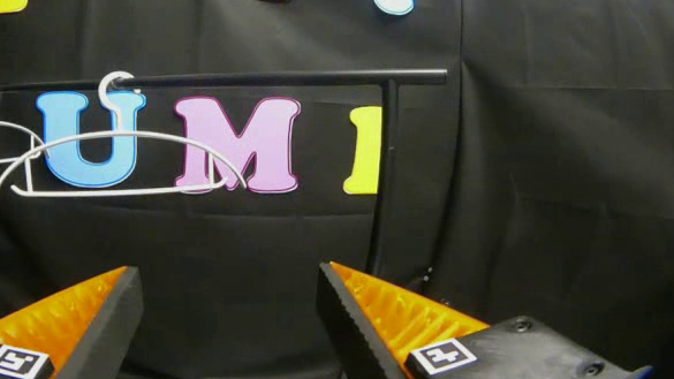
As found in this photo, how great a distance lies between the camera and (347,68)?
1.08m

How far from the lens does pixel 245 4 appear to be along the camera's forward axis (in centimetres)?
93.4

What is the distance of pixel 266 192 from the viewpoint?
1038 mm

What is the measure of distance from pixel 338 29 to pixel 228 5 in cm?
35.3

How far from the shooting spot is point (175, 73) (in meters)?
0.89

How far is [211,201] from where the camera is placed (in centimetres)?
98.6

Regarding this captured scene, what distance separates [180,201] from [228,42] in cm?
53.6

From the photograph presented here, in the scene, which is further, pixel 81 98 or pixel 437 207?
pixel 437 207

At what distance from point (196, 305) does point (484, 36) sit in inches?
54.70

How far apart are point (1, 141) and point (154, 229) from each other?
1.879 feet

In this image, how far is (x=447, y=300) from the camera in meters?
1.30

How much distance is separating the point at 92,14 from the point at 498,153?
1357 millimetres

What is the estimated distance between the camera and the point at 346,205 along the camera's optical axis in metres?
1.14

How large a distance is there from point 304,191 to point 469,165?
573 mm

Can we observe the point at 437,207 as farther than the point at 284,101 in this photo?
Yes

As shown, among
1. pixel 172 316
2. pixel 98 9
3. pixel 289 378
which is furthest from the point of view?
pixel 289 378

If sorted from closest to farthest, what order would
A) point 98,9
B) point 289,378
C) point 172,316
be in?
point 98,9 < point 172,316 < point 289,378

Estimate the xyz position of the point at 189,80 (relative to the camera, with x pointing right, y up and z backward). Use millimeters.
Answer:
(-178, 150, -404)

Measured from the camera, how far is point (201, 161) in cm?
95.3

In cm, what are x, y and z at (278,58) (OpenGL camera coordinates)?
(-16.0, 42.9, -99.3)

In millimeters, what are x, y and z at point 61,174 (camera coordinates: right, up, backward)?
(-749, 10, -816)

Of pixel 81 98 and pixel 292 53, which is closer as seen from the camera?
pixel 81 98

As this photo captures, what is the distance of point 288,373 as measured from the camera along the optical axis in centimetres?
130.2
